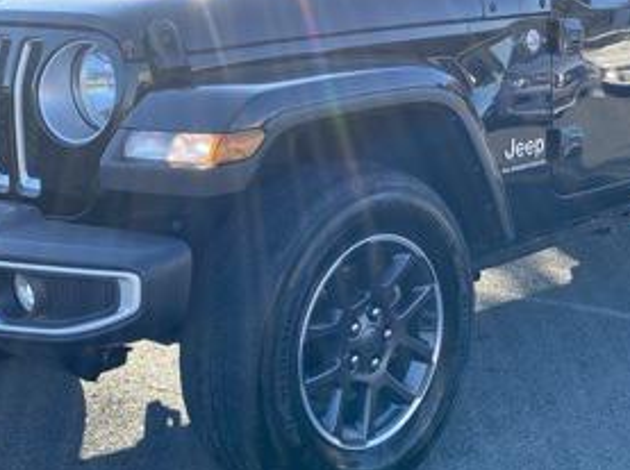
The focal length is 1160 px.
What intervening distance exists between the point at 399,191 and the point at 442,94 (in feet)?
0.99

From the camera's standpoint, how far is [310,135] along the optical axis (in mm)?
2990

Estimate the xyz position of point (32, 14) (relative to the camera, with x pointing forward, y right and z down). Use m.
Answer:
(2.93, -0.69, -0.55)

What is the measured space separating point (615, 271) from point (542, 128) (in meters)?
2.02

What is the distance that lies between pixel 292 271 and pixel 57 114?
27.1 inches

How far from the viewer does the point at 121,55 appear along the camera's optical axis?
2.76m

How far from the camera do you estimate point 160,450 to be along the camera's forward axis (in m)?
3.56

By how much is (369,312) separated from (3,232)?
3.19 ft

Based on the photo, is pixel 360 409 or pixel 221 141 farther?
pixel 360 409

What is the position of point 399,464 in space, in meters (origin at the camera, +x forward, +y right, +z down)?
(3.18, 0.23, 0.63)

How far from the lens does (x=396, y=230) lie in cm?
308

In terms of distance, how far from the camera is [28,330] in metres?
2.72

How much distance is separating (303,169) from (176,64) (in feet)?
1.40

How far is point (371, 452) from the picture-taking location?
3124 mm

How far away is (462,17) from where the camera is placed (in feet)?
10.9

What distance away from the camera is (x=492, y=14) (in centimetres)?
340

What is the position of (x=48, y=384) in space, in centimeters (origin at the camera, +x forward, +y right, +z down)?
(409, -91, 52)

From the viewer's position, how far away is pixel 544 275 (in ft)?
17.7

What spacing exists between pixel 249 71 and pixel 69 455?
1371 millimetres

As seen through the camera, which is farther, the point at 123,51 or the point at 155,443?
the point at 155,443
